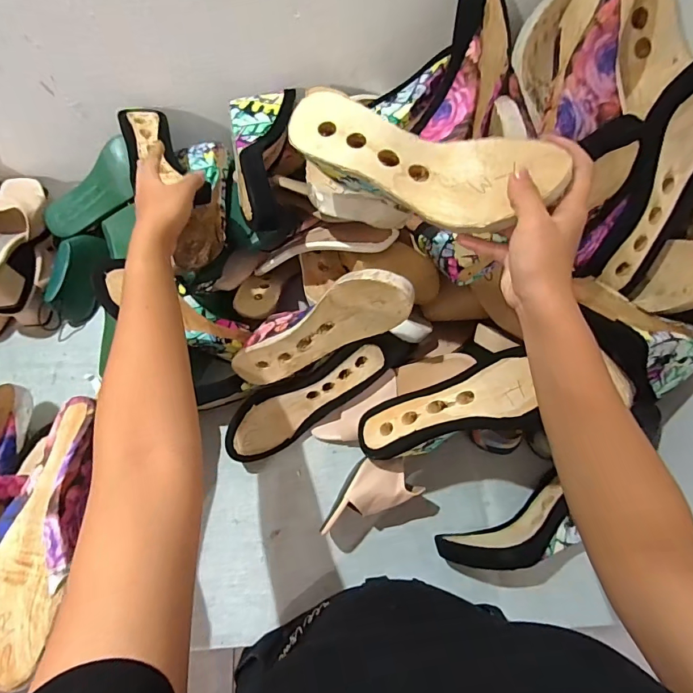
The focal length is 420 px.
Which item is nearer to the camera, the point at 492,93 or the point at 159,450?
the point at 159,450

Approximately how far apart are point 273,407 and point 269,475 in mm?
97

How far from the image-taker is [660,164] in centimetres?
45.1

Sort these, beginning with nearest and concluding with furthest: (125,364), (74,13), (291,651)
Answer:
(125,364), (291,651), (74,13)

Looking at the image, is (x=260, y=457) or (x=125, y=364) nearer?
(x=125, y=364)

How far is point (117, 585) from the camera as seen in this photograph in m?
0.20

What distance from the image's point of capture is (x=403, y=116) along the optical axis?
0.54 meters

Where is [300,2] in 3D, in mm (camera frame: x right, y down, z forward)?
(-60, -426, 526)

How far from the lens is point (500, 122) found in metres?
0.49

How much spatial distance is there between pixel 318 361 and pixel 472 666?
348mm

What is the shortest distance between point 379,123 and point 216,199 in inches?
11.32

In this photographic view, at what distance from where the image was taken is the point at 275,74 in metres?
0.58

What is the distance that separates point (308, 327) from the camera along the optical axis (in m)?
0.50

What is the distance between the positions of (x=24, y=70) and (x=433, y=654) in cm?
85.0

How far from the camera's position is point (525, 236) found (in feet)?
1.06

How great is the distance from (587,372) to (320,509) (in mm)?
367

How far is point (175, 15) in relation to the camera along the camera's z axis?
50.1cm

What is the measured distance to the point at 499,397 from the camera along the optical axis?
17.62 inches

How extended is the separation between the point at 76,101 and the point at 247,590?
70.7cm

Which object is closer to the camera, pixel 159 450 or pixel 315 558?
pixel 159 450

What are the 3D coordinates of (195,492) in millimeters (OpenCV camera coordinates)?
(-105, 100, 282)

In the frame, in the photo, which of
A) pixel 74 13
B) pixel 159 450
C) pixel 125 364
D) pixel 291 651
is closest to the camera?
pixel 159 450

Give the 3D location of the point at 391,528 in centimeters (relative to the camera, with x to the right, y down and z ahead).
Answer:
(5.6, 23.5, 54.8)
